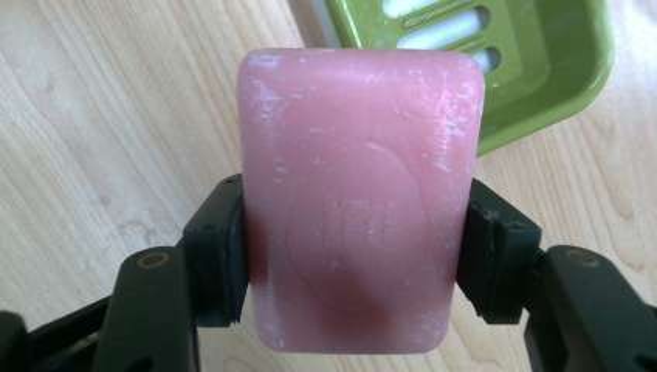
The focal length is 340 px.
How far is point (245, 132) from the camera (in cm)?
6.3
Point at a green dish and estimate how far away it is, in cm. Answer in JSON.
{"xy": [549, 37], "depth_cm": 12.8}
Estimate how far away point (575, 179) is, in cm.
16.8
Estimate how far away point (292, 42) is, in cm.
13.9
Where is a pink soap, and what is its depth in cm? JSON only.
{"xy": [358, 118], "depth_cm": 5.9}
